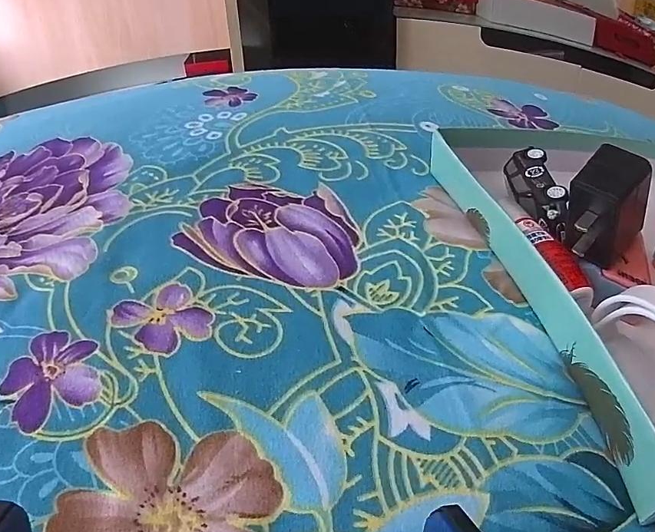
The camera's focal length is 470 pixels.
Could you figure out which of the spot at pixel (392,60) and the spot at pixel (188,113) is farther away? I'd go with the spot at pixel (392,60).
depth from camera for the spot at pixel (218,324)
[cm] I'd say 18.4 cm.
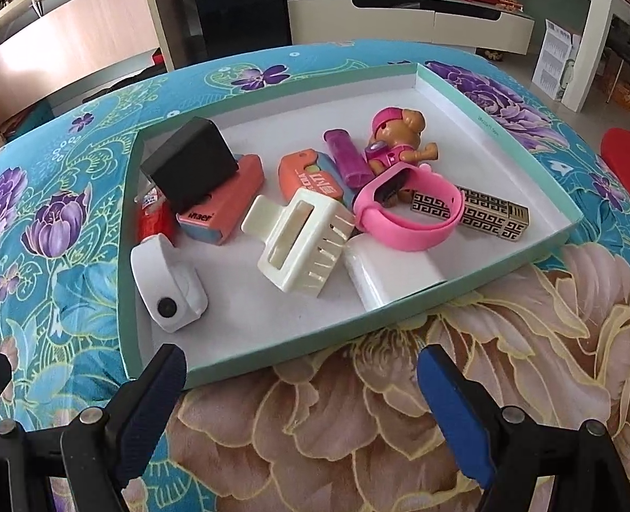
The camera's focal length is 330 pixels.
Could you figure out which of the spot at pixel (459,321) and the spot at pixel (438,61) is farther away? I'd go with the spot at pixel (438,61).
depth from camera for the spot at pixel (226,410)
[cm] I'd say 14.6 cm.
